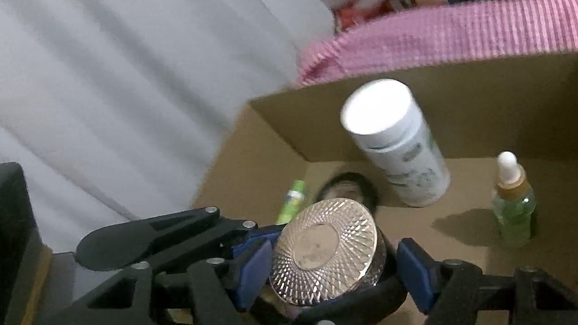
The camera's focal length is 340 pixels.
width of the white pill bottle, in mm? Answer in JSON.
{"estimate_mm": 50}
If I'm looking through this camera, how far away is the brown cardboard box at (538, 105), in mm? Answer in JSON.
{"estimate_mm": 214}
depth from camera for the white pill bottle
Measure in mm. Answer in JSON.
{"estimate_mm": 238}
